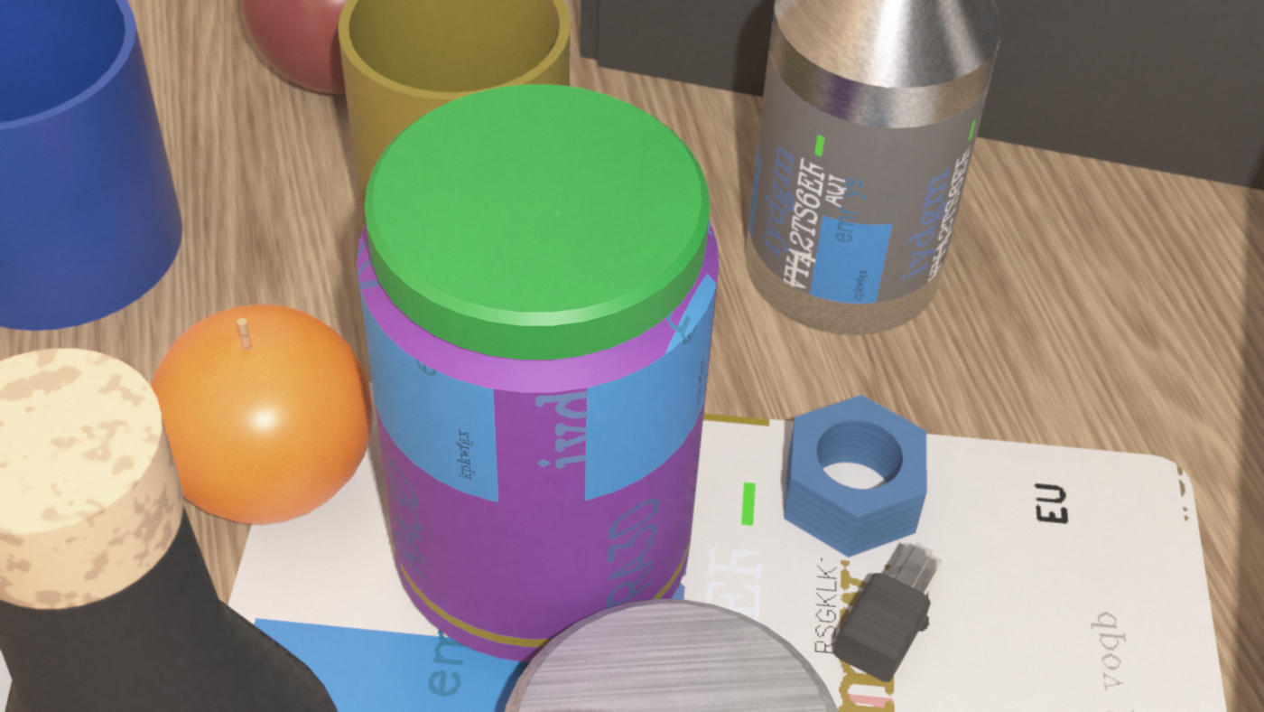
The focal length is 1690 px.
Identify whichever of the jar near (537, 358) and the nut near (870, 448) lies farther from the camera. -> For the jar near (537, 358) versus the nut near (870, 448), the deeper object is the nut.
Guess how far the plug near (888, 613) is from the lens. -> The plug near (888, 613) is at a depth of 460 mm.
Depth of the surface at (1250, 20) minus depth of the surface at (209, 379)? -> Along the viewing axis, the surface at (1250, 20) lies beyond the surface at (209, 379) by 95 mm.
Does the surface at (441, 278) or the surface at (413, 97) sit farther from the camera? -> Checking the surface at (441, 278) against the surface at (413, 97), the farther from the camera turns out to be the surface at (413, 97).
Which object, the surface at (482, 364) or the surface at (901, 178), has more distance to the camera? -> Of the surface at (482, 364) and the surface at (901, 178), the more remote from the camera is the surface at (901, 178).
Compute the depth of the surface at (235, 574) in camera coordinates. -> The estimated depth of the surface at (235, 574) from the camera is 477 mm.
